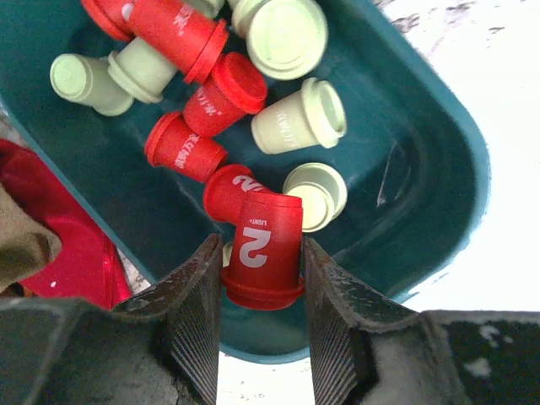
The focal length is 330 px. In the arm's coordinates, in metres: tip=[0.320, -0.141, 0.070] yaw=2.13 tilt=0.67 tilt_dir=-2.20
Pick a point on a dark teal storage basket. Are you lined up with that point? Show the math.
Dark teal storage basket: pixel (411, 159)
Where the gripper would land if it went straight down: (255, 243)
Gap right in the picture ≈ 0.070 m
Gap up in the picture ≈ 0.032 m
Picture right, in the arm's axes = (cos(yaw), sin(yaw)) = (cos(2.13), sin(2.13)) = (-0.531, 0.848)
Picture up, in the arm's axes = (-sin(yaw), cos(yaw)) = (-0.848, -0.531)
Move = gap right × picture right + gap up × picture up = 0.070 × (-0.531, 0.848) + 0.032 × (-0.848, -0.531) = (-0.064, 0.042) m
Goal = tip + move = (0.320, -0.141) + (-0.064, 0.042) = (0.256, -0.099) m
Length of the move = √((-0.064)² + 0.042²) = 0.077 m
Lined up (within 0.02 m)? 0.077 ≥ 0.02, so no
